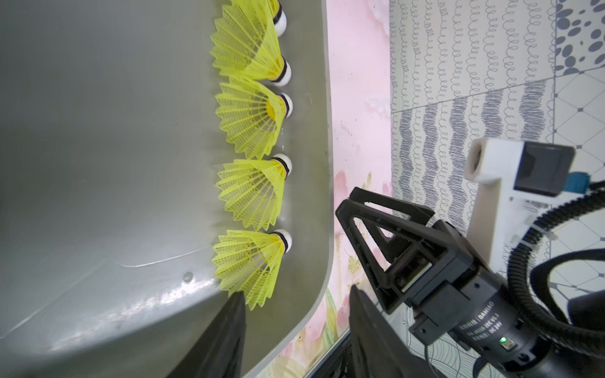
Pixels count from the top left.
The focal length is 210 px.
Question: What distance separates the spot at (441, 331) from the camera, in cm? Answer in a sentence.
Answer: Looking through the camera, the spot at (441, 331) is about 14.1 cm away.

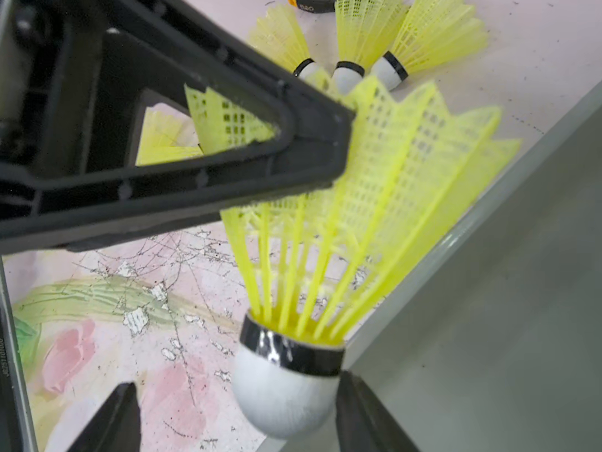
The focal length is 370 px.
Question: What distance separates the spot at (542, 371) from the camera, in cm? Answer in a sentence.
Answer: Looking through the camera, the spot at (542, 371) is about 22.5 cm away.

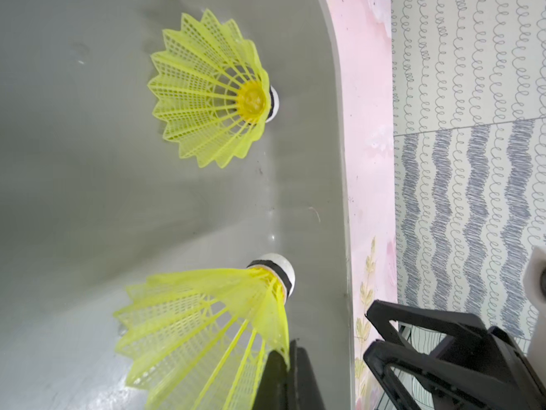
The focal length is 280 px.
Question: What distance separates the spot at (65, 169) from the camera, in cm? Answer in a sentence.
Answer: Looking through the camera, the spot at (65, 169) is about 11.9 cm away.

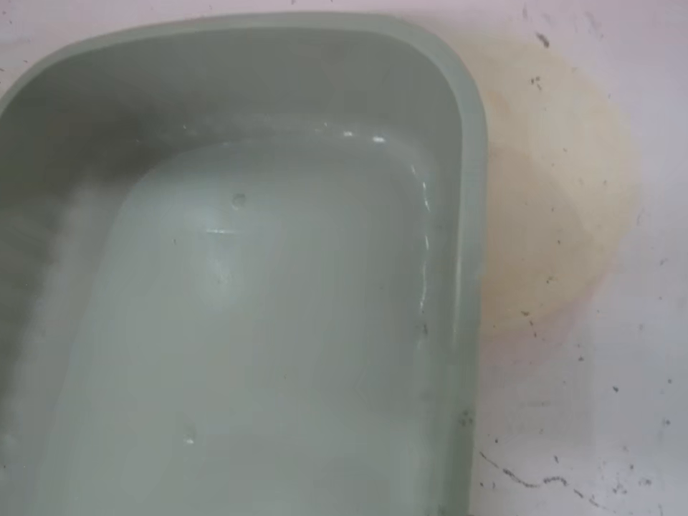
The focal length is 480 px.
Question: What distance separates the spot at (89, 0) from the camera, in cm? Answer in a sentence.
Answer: Looking through the camera, the spot at (89, 0) is about 35.4 cm away.

